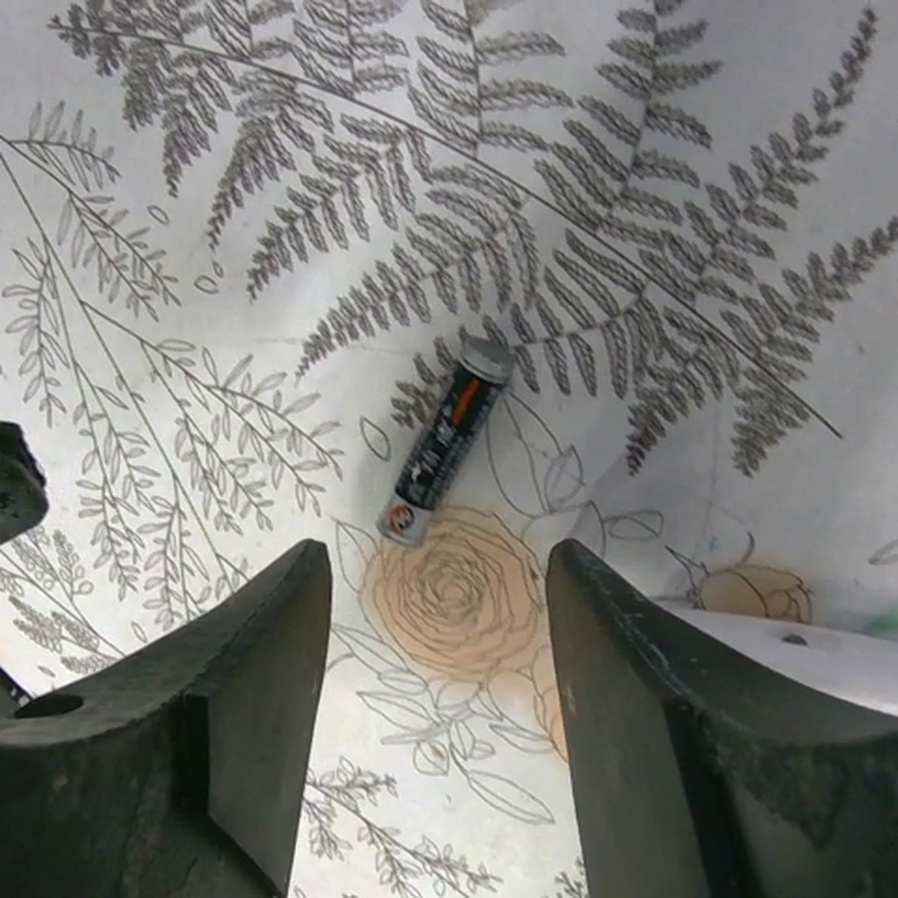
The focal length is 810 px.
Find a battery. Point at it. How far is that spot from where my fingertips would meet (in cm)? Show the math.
Where the fingertips would meet: pixel (437, 558), depth ≈ 14.9 cm
Battery: pixel (485, 363), depth ≈ 14.6 cm
Forward = object depth - fingertip depth = 14.6 - 14.9 = -0.3 cm
Right of the fingertips ≈ 0.9 cm
Down from the fingertips ≈ -3.5 cm
Distance = √(forward² + right² + down²) = √((-0.3)² + 0.9² + (-3.5)²) = 3.6 cm
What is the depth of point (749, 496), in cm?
14.1
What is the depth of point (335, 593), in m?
0.17
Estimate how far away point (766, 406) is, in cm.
13.6
